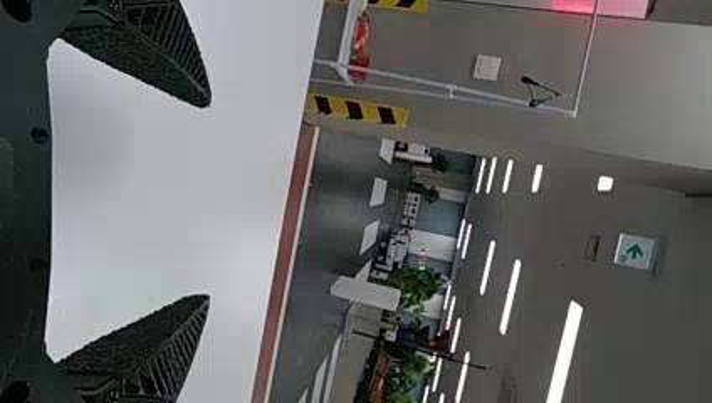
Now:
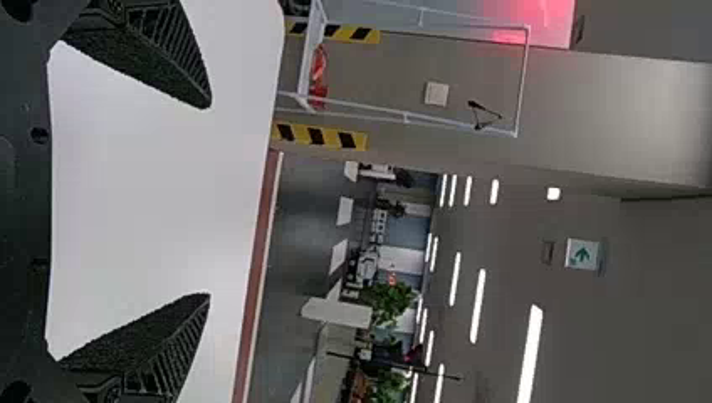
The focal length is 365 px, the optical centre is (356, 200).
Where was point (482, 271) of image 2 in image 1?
[517, 262]
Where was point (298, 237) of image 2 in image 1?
[330, 215]
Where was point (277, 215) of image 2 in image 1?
[311, 191]
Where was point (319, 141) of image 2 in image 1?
[358, 116]
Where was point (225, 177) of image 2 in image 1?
[255, 127]
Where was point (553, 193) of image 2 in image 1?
[604, 184]
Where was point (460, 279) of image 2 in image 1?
[493, 268]
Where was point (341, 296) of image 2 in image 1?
[370, 277]
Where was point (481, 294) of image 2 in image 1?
[514, 286]
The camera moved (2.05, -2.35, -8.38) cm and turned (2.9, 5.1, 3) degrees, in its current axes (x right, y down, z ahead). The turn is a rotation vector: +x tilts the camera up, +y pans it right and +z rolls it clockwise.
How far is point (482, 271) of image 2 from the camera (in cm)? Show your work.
Match in image 1: (517, 262)
Lens distortion: small
Corrected for the turn = (517, 262) rotated by (-2.9, -5.1, -3) degrees = (484, 271)
Disparity in x = 484 − 482 = 2 px, too small to triangulate
Estimated depth ≈ 623.2 cm
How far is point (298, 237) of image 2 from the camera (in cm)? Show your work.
Match in image 1: (330, 215)
Lens distortion: small
Corrected for the turn = (330, 215) rotated by (-2.9, -5.1, -3) degrees = (298, 236)
Disparity in y = 236 − 237 = -1 px, too small to triangulate
Estimated depth ≈ 416.3 cm
